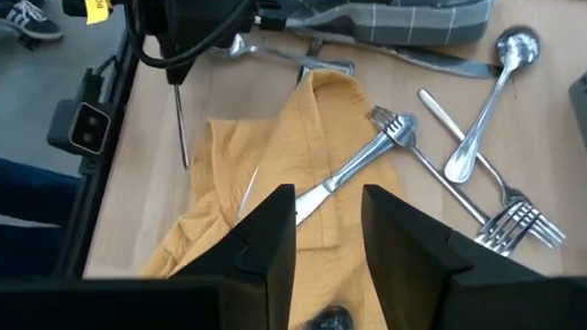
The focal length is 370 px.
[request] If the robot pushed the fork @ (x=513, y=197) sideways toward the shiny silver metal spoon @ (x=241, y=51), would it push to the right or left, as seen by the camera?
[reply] left
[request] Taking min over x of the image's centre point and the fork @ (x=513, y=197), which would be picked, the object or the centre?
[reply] the centre
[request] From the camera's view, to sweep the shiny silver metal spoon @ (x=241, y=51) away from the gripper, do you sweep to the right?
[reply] no
